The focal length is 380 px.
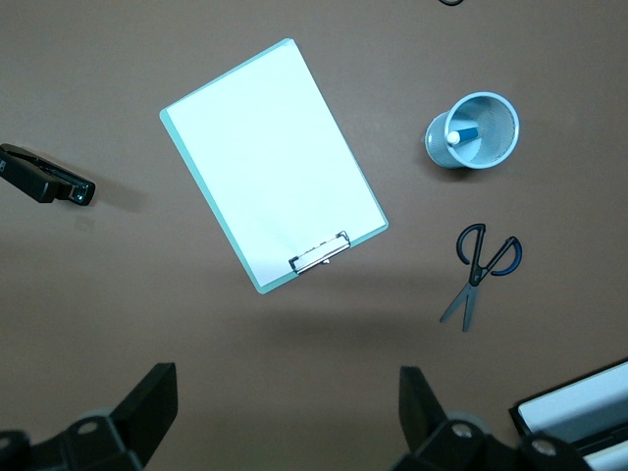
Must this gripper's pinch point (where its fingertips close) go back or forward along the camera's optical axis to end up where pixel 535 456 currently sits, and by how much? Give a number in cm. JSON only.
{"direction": "back", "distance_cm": 7.1}

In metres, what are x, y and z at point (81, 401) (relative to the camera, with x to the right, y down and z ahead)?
(-0.377, 0.265, 0.604)

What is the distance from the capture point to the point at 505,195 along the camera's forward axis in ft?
1.815

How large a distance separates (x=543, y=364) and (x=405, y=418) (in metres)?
0.555

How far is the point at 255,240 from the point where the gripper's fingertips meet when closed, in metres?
0.417

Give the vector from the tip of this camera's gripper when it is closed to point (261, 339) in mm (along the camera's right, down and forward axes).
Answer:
(-74, 97, 422)

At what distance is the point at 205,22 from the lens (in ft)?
1.773

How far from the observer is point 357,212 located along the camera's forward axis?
0.560 metres

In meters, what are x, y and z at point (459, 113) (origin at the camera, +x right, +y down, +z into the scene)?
(0.196, -0.170, 0.518)

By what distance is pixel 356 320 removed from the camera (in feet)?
1.899

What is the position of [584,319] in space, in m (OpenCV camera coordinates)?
(0.405, 0.124, 0.568)

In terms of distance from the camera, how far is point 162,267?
0.579m

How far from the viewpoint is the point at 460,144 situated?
0.539 meters

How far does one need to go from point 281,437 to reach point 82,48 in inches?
26.01

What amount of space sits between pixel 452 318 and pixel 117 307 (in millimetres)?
517

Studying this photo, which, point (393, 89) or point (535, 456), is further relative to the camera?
point (393, 89)

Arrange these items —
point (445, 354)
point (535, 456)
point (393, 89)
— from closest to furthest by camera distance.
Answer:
point (535, 456) < point (393, 89) < point (445, 354)

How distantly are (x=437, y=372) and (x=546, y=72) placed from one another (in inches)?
18.40

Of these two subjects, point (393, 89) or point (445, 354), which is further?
point (445, 354)

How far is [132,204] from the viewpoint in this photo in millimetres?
570

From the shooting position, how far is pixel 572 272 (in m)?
0.561

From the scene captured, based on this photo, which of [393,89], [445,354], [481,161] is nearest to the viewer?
[481,161]

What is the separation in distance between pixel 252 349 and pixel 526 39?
1.981 feet

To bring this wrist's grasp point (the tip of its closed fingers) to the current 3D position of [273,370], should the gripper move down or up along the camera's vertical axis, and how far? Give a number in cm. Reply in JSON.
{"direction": "down", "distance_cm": 14.8}

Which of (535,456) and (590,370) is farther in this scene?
(590,370)

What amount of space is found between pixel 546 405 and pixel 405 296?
0.866 ft

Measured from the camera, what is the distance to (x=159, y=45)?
0.545 m
